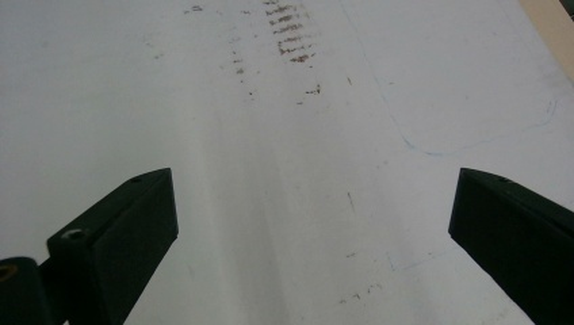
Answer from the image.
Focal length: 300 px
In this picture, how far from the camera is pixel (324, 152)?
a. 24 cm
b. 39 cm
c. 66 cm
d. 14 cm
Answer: a
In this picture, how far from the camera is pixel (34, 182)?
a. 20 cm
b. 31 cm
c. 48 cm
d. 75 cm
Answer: a
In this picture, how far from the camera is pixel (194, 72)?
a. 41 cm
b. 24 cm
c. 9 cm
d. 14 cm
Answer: b
